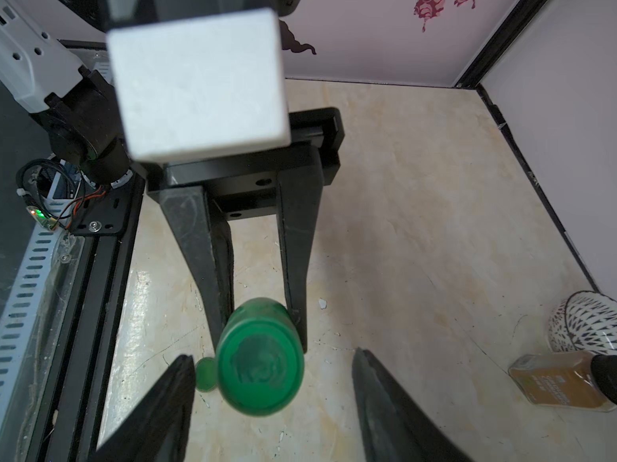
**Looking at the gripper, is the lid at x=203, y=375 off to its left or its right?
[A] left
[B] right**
A

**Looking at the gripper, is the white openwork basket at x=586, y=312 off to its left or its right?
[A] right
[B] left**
A

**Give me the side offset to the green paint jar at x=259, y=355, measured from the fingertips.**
left: 0.005 m

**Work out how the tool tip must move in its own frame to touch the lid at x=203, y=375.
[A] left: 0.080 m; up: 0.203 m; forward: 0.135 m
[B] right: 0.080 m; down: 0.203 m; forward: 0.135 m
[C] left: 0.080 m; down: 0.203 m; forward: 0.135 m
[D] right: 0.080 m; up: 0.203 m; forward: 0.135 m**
C

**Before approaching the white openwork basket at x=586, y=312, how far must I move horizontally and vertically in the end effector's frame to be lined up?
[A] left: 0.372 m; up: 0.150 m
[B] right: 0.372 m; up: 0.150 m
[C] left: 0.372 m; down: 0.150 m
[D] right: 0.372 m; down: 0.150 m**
D

